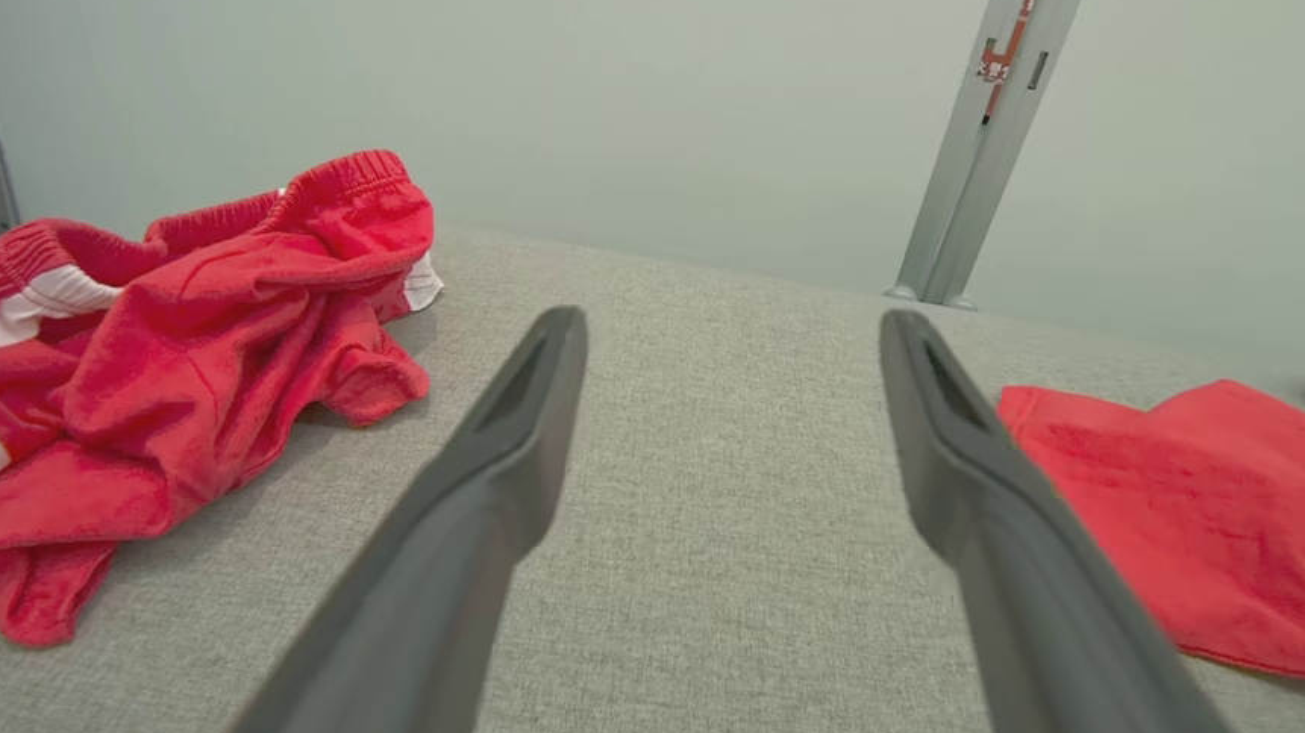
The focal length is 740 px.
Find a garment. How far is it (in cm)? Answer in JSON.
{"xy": [75, 379], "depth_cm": 21.7}
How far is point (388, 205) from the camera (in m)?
0.32
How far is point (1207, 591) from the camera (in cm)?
25.9
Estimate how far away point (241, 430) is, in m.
0.23
